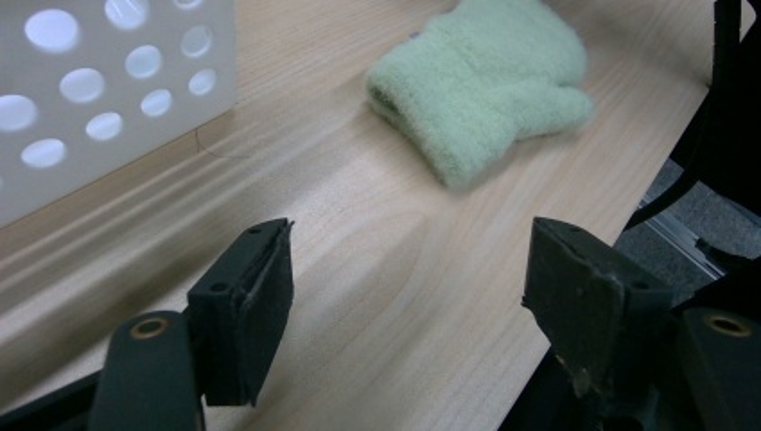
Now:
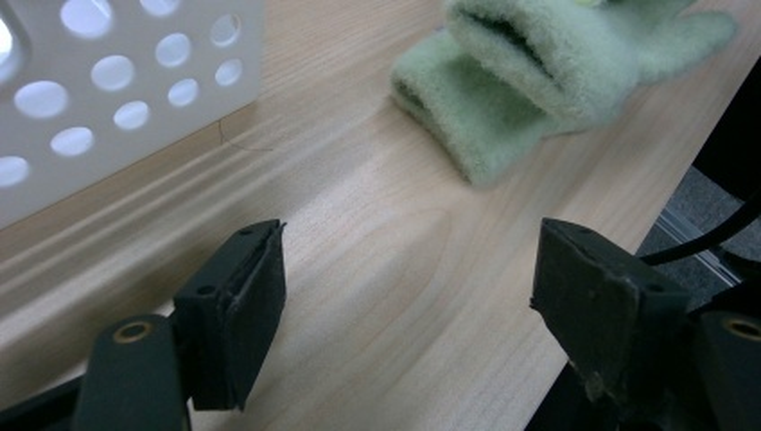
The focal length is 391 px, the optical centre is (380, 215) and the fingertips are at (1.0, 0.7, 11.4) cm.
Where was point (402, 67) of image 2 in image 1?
[377, 73]
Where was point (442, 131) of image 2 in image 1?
[416, 136]
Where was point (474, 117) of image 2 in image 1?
[448, 122]
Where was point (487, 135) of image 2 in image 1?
[460, 139]
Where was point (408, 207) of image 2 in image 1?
[384, 211]
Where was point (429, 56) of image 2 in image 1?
[403, 63]
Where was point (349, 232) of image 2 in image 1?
[325, 237]
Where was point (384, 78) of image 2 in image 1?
[360, 84]
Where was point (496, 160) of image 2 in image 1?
[470, 164]
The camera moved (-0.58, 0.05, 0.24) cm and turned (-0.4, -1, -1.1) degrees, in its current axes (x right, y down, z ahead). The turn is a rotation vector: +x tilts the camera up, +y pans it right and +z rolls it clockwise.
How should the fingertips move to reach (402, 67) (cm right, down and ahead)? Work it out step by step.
Same point in image 1: (377, 73)
Lens distortion: small
Without the rotation = (377, 73) rotated by (0.4, 1, 1.1) degrees = (387, 70)
Parallax in x = 387 - 402 = -15 px
Pixels from centre = 387 - 380 = 7 px
Depth = (focal length * move right - pixels from centre * move ahead) / parallax = (391 * (-0.58) - 7 * 0.24) / (-15) = (-226.78 - 1.68) / (-15) = -228.46 / (-15) = 15.2 cm
Right of the camera = (x - centre x) * depth / focal length = (402 - 380) * 15.2 / 391 = 0.9 cm
Down from the camera = (y - centre y) * depth / focal length = (67 - 215) * 15.2 / 391 = -5.8 cm
Offset = (right, down, depth) - fingertips = (0.9, -5.8, 15.2) - (1.0, 0.7, 11.4) = (-0.1, -6.5, 3.8) cm
Between the fingers? no
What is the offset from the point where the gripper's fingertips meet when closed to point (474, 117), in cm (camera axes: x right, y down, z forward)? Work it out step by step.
Same point in image 1: (448, 122)
Lens distortion: small
Without the rotation = (448, 122) rotated by (0.4, 1, 1.1) degrees = (457, 120)
Parallax in x = 457 - 474 = -17 px
Pixels from centre = 457 - 380 = 77 px
Depth = (focal length * move right - pixels from centre * move ahead) / parallax = (391 * (-0.58) - 77 * 0.24) / (-17) = (-226.78 - 18.48) / (-17) = -245.26 / (-17) = 14.4 cm
Right of the camera = (x - centre x) * depth / focal length = (474 - 380) * 14.4 / 391 = 3.5 cm
Down from the camera = (y - centre y) * depth / focal length = (117 - 215) * 14.4 / 391 = -3.6 cm
Offset = (right, down, depth) - fingertips = (3.5, -3.6, 14.4) - (1.0, 0.7, 11.4) = (2.5, -4.3, 3.0) cm
Between the fingers? no
